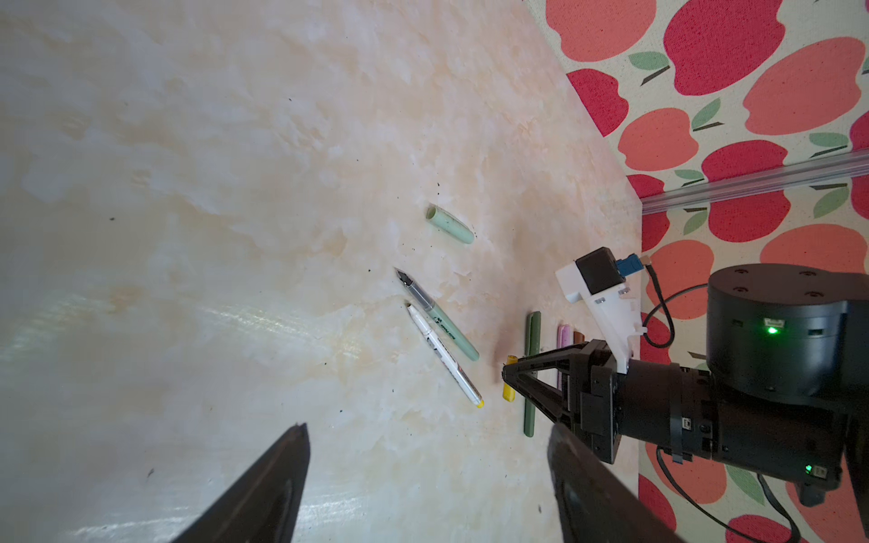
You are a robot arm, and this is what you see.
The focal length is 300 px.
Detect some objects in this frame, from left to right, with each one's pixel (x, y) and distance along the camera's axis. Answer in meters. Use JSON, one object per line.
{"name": "light green pen", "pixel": [427, 304], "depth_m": 0.265}
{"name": "light green pen cap", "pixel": [443, 220], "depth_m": 0.283}
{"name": "white marker", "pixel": [454, 368], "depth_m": 0.286}

